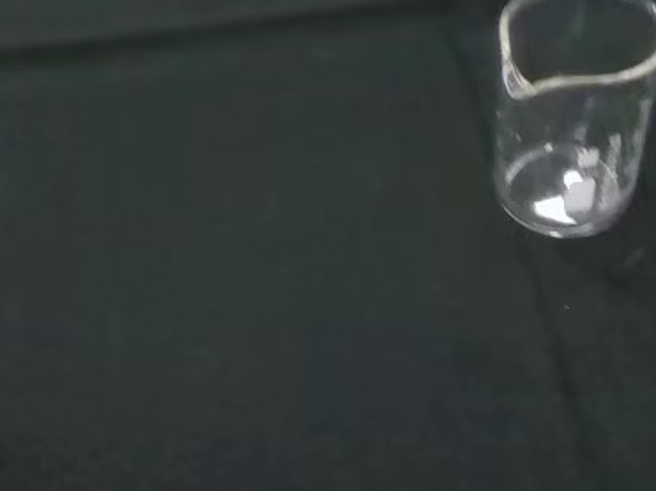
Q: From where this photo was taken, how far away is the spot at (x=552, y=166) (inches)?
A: 18.2 inches
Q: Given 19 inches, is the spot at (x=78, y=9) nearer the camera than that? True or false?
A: False
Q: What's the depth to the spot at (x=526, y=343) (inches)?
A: 18.1 inches
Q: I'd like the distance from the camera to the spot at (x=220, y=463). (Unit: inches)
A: 17.0 inches
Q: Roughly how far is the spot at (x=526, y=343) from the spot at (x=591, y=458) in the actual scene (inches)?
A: 2.2 inches
